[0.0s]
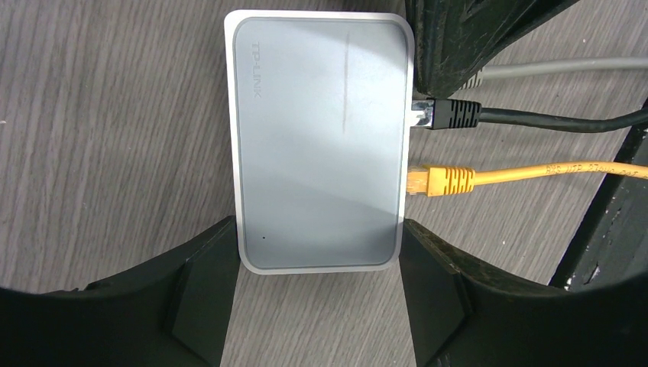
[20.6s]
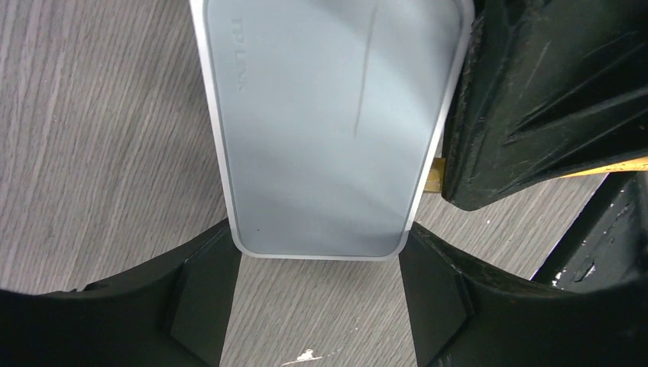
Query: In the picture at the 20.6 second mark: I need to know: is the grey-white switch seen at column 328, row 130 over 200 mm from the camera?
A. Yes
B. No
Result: B. No
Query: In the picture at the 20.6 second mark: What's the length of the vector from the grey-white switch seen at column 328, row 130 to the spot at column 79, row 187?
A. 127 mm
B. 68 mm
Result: A. 127 mm
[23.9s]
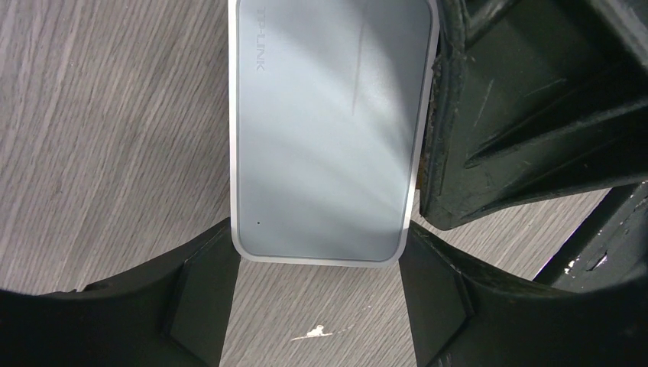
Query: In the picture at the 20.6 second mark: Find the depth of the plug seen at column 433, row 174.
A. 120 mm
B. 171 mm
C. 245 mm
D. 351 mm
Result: A. 120 mm
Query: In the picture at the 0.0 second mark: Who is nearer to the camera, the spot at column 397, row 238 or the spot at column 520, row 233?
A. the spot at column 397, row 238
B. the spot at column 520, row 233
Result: A. the spot at column 397, row 238
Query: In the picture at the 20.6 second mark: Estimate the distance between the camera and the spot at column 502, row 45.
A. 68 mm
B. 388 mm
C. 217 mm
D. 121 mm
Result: A. 68 mm
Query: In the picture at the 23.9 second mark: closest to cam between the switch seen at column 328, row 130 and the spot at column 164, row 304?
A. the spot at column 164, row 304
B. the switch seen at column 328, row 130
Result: A. the spot at column 164, row 304
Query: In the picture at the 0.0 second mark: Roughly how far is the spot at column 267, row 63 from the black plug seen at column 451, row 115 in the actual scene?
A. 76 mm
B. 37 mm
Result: A. 76 mm
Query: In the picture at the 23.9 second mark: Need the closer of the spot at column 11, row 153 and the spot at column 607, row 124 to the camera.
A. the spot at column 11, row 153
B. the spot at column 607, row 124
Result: B. the spot at column 607, row 124
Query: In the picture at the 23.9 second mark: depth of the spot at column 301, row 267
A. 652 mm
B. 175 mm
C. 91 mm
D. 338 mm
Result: B. 175 mm
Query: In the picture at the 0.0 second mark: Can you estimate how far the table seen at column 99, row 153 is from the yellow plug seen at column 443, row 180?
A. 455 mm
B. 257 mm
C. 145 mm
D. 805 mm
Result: C. 145 mm
